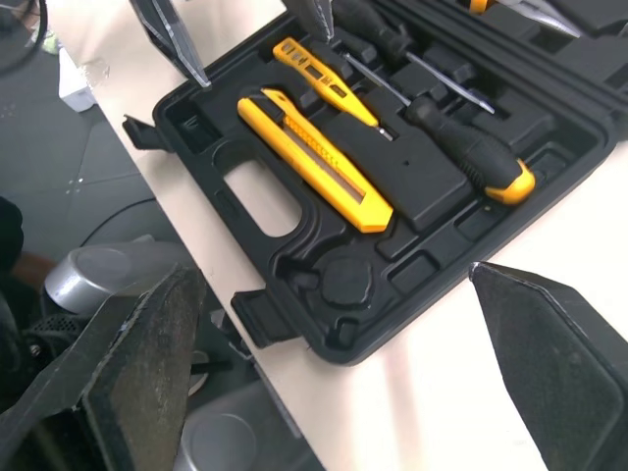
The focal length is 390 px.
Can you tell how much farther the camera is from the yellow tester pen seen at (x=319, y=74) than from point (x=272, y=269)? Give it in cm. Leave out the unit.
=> 5.7
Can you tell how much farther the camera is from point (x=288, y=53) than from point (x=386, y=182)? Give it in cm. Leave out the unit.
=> 6.2
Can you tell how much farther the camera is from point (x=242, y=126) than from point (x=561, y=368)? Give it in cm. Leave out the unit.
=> 20.1
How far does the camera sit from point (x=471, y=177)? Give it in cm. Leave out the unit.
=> 21.0
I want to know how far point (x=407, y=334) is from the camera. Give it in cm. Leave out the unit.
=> 19.6
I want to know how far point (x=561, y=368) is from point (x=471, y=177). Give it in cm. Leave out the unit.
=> 16.0
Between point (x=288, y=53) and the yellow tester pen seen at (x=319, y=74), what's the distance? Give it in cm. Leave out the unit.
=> 3.6
